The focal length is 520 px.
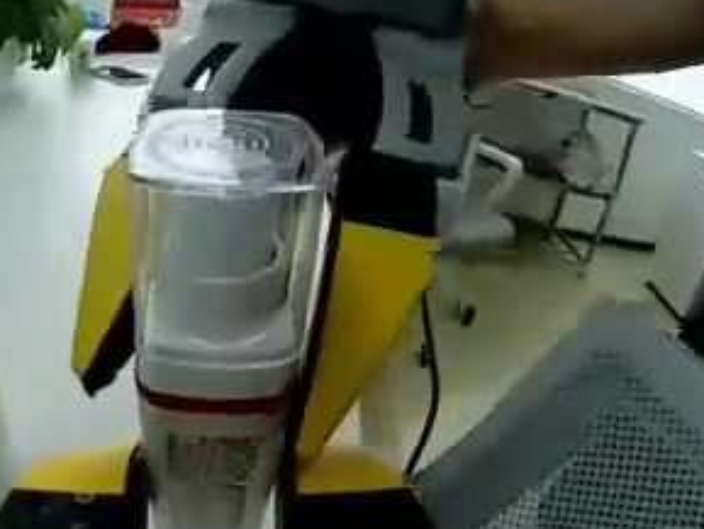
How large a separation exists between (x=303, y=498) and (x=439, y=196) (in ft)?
0.237

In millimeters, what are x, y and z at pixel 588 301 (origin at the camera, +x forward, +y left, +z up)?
(2269, -1142, -192)

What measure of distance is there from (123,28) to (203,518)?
4.800 ft

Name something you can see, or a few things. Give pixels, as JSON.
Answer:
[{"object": "grey mesh chair", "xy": [651, 505]}, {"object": "red band", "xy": [218, 405]}]

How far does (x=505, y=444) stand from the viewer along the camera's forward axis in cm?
22.3

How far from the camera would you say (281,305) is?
0.249 ft

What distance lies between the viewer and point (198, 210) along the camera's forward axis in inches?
2.47

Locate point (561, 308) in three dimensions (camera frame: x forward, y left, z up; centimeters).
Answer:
(216.2, -94.7, -20.7)

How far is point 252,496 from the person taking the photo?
9.4cm

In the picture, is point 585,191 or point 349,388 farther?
point 585,191

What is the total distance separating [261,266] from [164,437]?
0.037 m

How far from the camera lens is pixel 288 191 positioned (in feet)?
0.216

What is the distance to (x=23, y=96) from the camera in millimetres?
746

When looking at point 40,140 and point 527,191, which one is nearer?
point 40,140

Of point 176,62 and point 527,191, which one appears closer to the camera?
point 176,62

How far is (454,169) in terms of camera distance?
0.123 m

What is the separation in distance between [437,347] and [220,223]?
1736 millimetres

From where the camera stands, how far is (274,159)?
0.221ft
